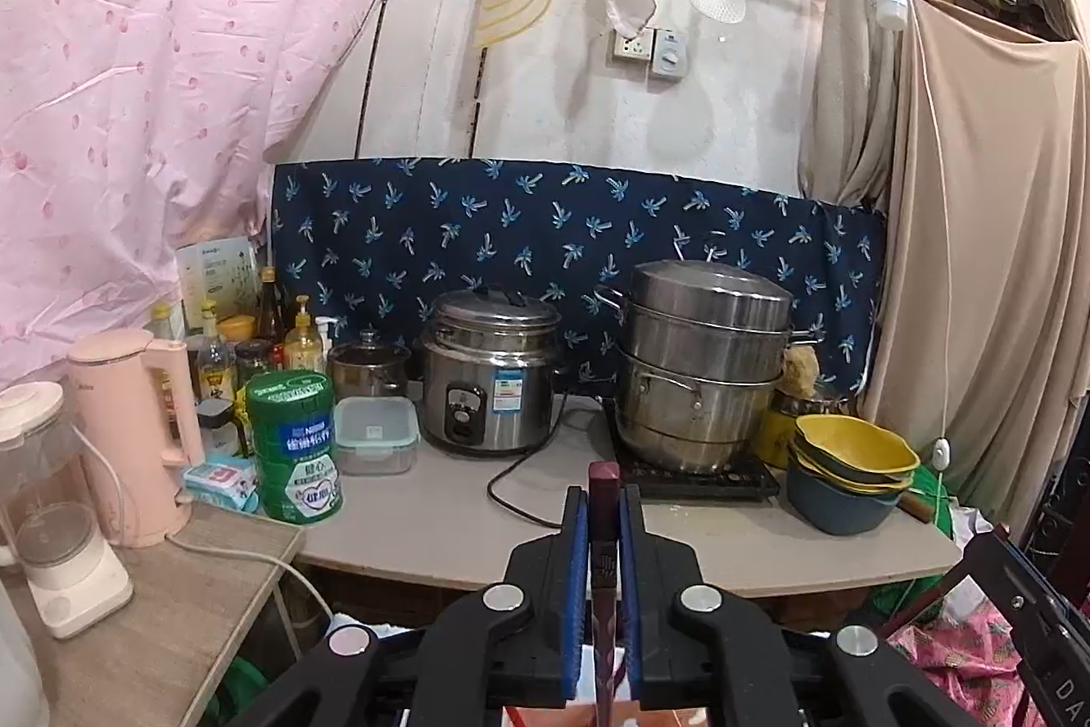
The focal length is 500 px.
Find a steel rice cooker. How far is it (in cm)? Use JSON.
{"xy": [490, 380], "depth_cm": 80.9}
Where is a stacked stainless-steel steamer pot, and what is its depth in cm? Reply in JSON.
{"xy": [703, 370], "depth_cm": 75.0}
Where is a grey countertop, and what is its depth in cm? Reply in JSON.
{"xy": [454, 533], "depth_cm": 64.7}
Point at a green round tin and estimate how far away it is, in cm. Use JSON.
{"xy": [295, 447], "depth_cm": 55.1}
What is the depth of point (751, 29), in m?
1.038
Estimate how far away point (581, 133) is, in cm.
108.1
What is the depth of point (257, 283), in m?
0.950
